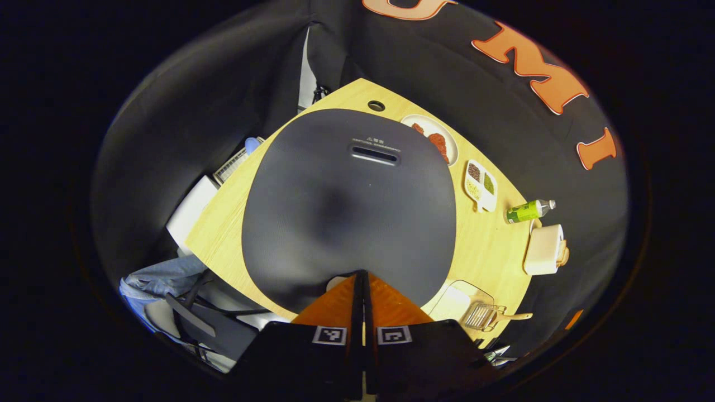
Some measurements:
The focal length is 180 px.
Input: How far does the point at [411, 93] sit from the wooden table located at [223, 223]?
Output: Around 29.7 in.
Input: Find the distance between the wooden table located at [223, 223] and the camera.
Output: The depth is 11.4 in.
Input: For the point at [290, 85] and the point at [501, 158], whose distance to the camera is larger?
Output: The more distant is the point at [290, 85].
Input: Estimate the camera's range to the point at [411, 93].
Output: The depth is 21.3 in.
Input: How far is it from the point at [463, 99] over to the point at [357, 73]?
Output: It comes to 19.3 in.
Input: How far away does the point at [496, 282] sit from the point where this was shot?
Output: Maybe 15.2 in.
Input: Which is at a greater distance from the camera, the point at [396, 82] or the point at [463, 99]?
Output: The point at [396, 82], by depth.
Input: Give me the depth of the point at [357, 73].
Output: Maybe 24.3 in.
